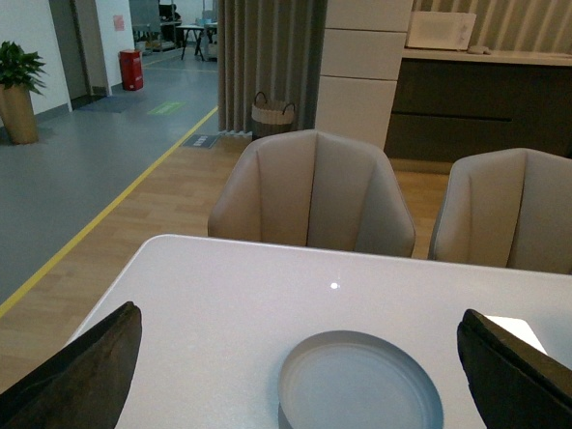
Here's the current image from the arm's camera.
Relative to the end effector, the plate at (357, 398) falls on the right.
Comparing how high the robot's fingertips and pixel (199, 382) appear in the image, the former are higher.
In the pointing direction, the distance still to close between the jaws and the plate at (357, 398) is 9.5 inches.
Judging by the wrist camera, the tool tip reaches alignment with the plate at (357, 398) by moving down.
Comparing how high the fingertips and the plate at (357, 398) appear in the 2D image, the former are higher.
